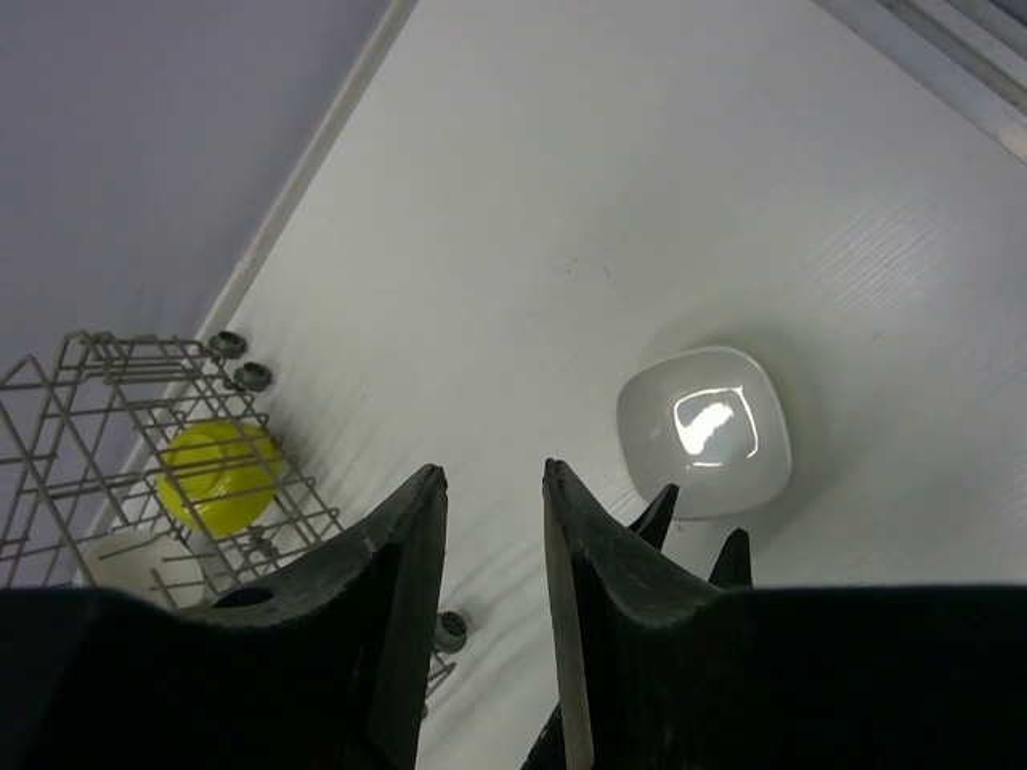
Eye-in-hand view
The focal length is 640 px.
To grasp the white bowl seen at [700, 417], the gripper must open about 11.0 cm.
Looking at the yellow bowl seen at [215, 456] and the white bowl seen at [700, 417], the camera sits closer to the white bowl.
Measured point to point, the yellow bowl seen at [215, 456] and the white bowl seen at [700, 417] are 41.1 cm apart.
